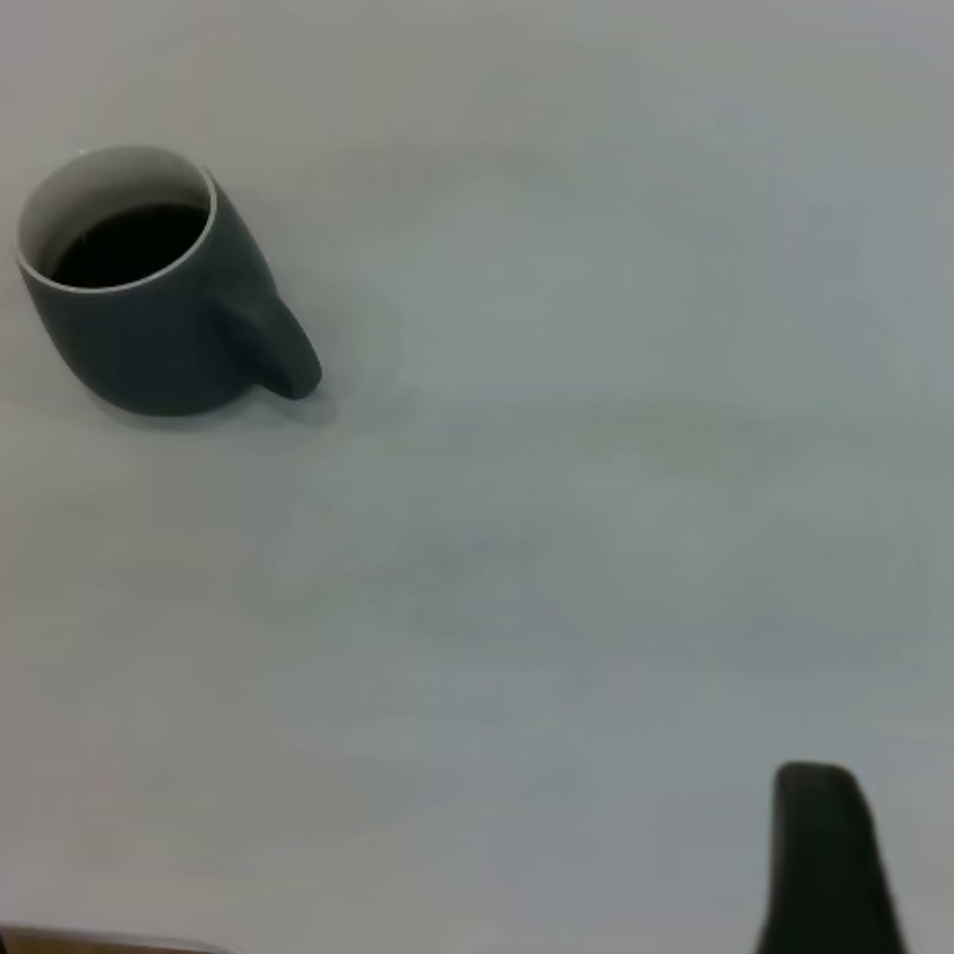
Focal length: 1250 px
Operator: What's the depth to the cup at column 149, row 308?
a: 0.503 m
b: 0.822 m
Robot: a
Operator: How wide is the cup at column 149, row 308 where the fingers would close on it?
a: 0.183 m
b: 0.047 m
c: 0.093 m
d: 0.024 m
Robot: c
